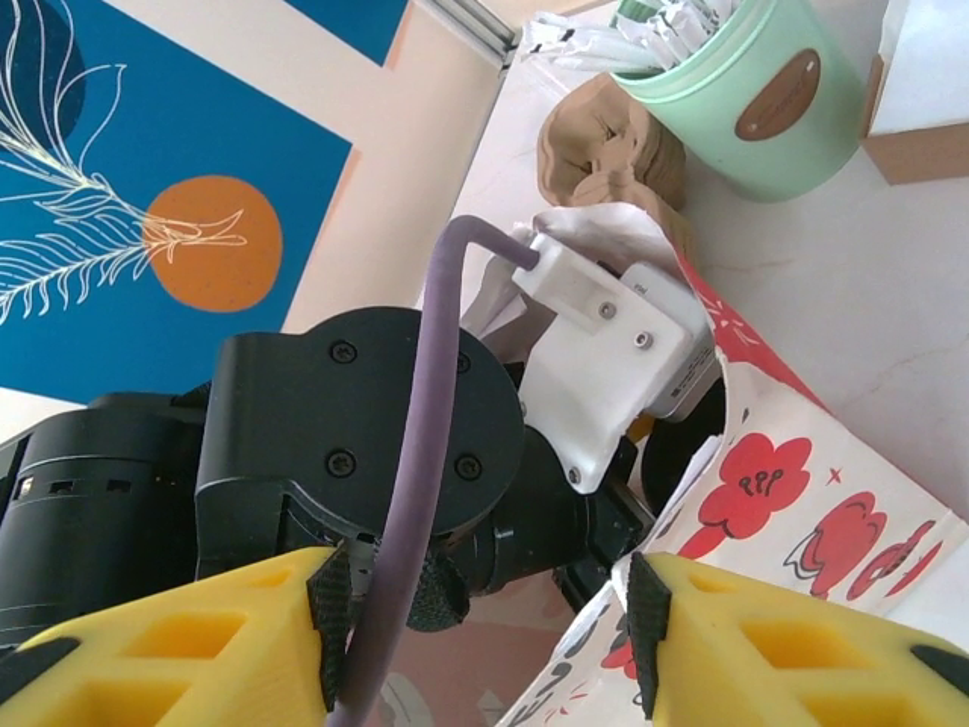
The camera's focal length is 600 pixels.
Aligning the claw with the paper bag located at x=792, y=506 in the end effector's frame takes 10 centimetres right and 6 centimetres down.
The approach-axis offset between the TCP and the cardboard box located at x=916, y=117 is 29 centimetres.
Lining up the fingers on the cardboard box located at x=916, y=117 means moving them 24 centimetres right and 5 centimetres up.
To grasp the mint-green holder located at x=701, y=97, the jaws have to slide right.
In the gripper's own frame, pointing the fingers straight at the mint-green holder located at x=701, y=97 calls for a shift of 13 centimetres right and 6 centimetres up.
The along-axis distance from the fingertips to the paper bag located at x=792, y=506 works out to 8 centimetres.
